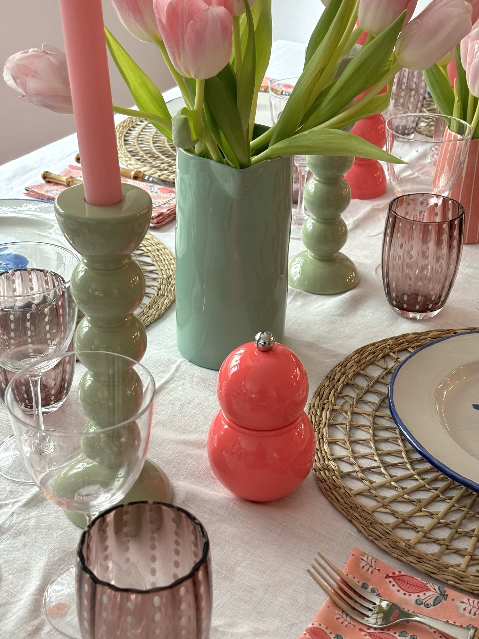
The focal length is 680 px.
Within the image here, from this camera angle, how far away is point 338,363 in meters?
0.67

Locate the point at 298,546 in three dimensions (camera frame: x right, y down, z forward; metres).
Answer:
(0.04, 0.16, 0.49)

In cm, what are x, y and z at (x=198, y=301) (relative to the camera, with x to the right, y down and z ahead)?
(-4, -2, 65)

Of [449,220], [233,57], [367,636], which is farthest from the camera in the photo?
[449,220]

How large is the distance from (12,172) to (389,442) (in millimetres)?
716

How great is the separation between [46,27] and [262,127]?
2.01 m

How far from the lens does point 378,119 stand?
3.34 ft

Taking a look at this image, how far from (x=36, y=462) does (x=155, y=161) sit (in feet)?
2.32

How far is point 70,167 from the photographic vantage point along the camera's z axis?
39.8 inches

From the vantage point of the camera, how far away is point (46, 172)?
0.98m

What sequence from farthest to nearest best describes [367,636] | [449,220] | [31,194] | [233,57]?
[31,194], [449,220], [233,57], [367,636]

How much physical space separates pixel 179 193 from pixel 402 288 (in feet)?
0.92

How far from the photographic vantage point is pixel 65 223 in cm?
42

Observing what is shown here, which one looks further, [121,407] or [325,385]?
[325,385]

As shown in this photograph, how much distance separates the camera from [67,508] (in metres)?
0.42

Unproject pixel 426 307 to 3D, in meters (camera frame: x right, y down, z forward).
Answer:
(0.21, -0.01, 0.75)

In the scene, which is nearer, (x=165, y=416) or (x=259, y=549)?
(x=259, y=549)

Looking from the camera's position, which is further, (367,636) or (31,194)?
(31,194)

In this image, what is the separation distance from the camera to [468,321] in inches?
29.8

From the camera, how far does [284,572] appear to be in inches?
18.3

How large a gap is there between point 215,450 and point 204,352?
0.55 ft

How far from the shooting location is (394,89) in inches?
46.7

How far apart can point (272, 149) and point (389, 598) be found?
1.16ft
